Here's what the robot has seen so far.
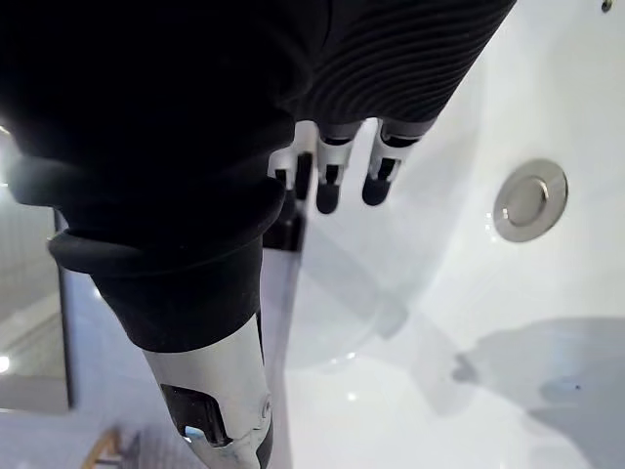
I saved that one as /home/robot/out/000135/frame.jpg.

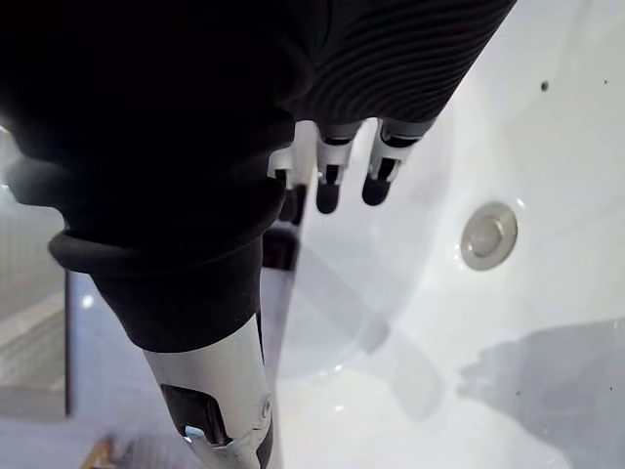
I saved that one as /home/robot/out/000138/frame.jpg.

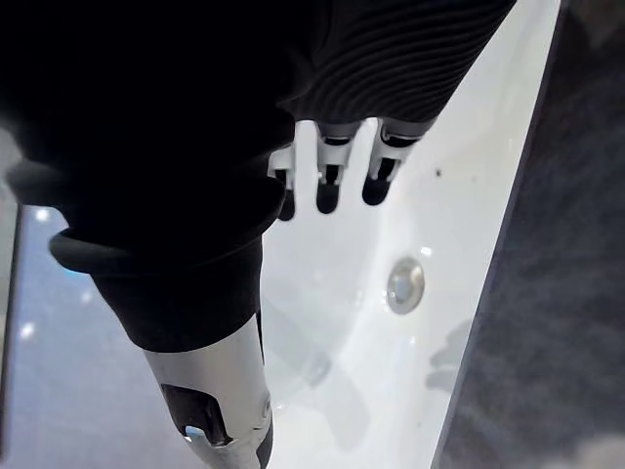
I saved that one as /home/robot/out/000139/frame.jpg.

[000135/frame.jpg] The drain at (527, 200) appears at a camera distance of 0.194 metres.
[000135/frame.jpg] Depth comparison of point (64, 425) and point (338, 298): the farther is point (64, 425).
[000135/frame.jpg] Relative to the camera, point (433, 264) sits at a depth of 0.257 metres.
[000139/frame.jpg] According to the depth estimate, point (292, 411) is 0.341 metres from the camera.
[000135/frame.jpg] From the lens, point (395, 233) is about 0.277 metres away.
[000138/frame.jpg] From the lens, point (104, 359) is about 0.434 metres away.
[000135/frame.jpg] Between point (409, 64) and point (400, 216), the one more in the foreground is point (409, 64).
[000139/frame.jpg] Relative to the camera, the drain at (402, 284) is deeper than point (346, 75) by 0.216 metres.
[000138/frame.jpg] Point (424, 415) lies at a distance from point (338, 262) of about 0.156 metres.
